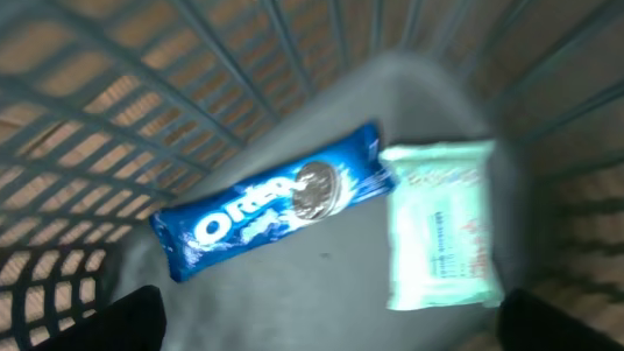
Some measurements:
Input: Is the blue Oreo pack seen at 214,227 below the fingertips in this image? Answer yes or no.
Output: no
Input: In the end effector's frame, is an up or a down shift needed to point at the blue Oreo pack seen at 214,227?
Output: down
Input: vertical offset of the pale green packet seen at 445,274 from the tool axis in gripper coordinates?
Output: down 12.2 centimeters
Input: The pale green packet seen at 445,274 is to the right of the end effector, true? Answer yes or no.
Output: yes
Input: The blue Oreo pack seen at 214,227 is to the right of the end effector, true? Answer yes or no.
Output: no
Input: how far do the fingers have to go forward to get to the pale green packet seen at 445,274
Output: about 15.4 centimeters
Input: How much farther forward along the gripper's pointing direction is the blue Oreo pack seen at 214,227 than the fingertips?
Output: about 18.6 centimeters
